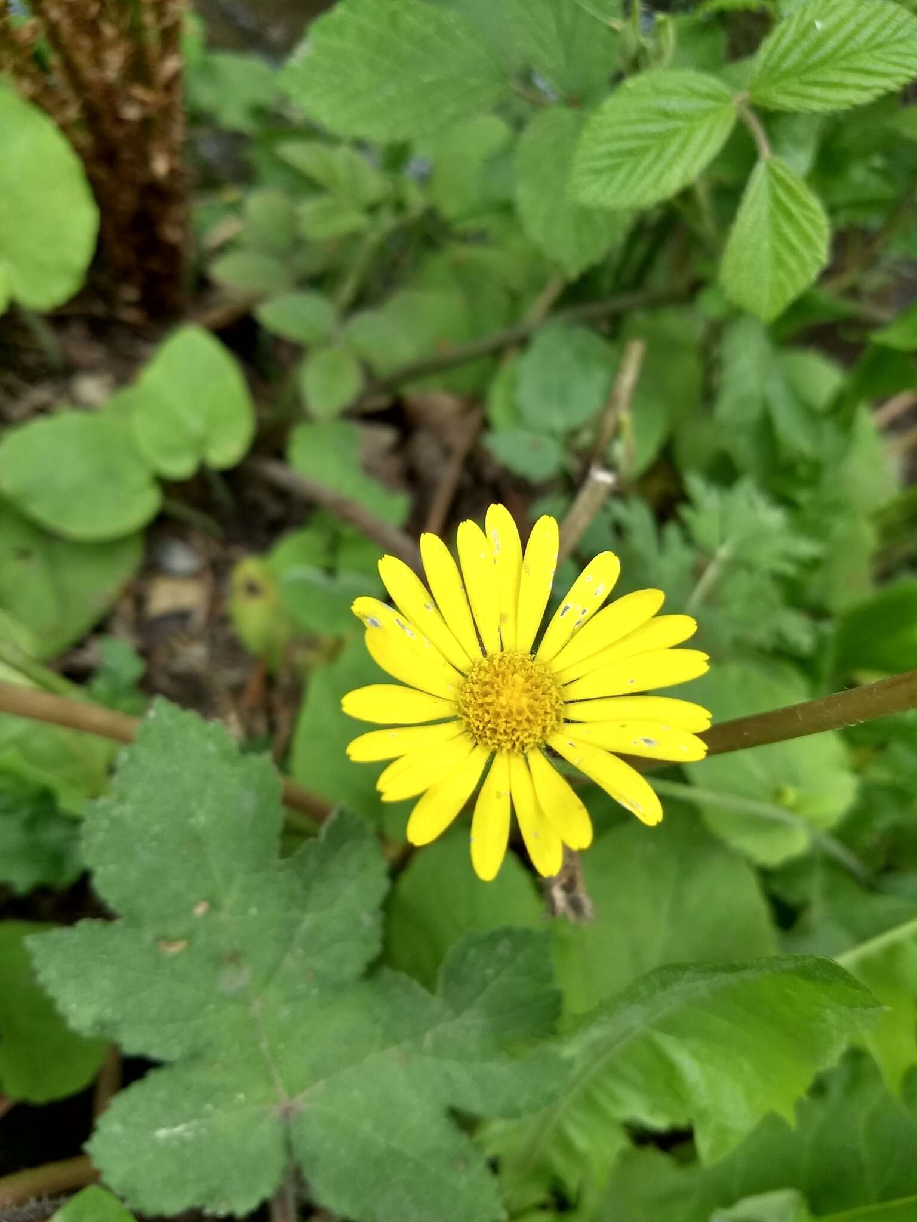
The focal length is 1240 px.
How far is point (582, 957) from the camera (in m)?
0.210
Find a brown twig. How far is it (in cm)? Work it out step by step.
Position in the image: (338, 507)
Edges: (249, 459), (419, 555)
Span in pixels = sqrt((419 - 249)^2 + (555 - 459)^2) = 195 px
Real span ≈ 4.0 cm
Depth = focal length * real span / span in pixels = 1240 * 4.0 / 195 = 25.4 cm
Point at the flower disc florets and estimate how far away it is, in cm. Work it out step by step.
Position in the image: (510, 703)
Edges: (461, 690), (562, 716)
Span in pixels = sqrt((562 - 461)^2 + (716 - 690)^2) = 104 px
Real span ≈ 1.5 cm
Depth = focal length * real span / span in pixels = 1240 * 1.5 / 104 = 17.9 cm
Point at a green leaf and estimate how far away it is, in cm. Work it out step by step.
Position in the image: (692, 1062)
Edges: (505, 1147), (861, 985)
Span in pixels = sqrt((861 - 505)^2 + (1147 - 985)^2) = 391 px
Real span ≈ 5.8 cm
Depth = focal length * real span / span in pixels = 1240 * 5.8 / 391 = 18.4 cm
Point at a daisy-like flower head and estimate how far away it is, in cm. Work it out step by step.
Position in the image: (519, 692)
Edges: (368, 641), (705, 750)
Span in pixels = sqrt((705 - 368)^2 + (750 - 641)^2) = 354 px
Real span ≈ 5.0 cm
Depth = focal length * real span / span in pixels = 1240 * 5.0 / 354 = 17.5 cm
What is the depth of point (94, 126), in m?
0.238
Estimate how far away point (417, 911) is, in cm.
20.8
